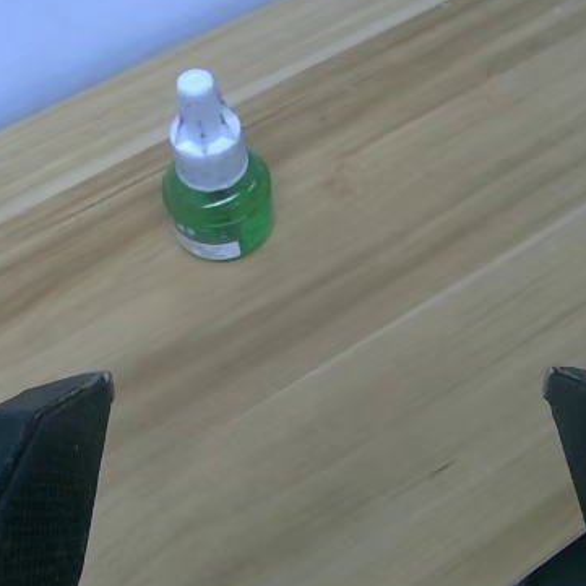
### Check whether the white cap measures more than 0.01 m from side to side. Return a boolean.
true

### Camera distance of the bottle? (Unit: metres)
0.254

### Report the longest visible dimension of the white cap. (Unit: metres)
0.046

